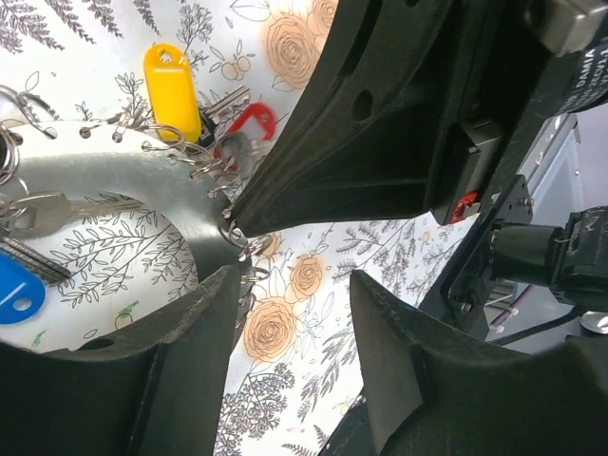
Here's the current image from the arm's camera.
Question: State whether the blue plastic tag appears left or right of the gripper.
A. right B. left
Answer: B.

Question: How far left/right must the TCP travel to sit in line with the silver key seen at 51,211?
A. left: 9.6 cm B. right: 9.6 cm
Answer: A.

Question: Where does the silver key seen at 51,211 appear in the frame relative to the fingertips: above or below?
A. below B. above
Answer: B.

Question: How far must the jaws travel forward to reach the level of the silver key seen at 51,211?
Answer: 1.7 cm

